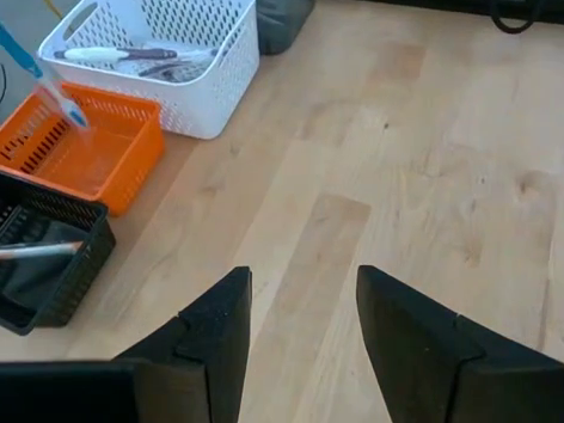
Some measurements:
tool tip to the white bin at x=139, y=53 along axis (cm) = 33.3
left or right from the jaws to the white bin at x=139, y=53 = left
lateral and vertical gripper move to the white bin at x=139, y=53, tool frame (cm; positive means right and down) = [-14.2, -7.4]
